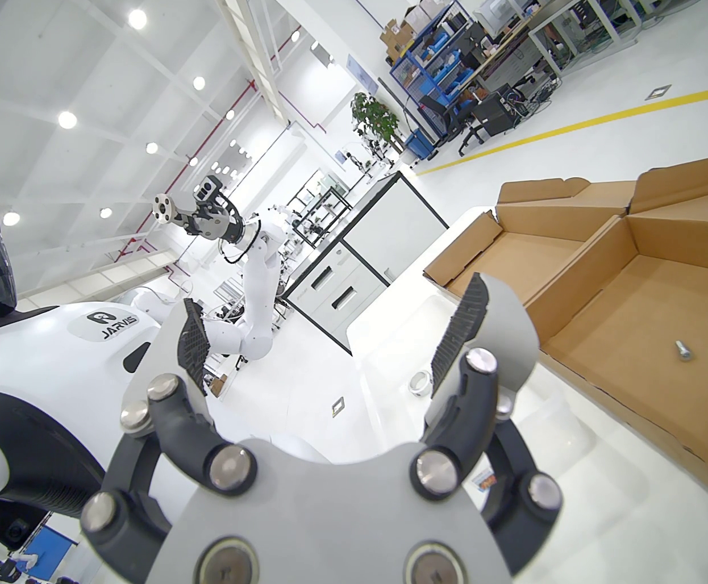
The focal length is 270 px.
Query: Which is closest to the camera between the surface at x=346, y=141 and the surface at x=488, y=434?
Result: the surface at x=488, y=434
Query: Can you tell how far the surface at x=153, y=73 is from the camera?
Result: around 10.5 ft
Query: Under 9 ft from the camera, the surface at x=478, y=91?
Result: no
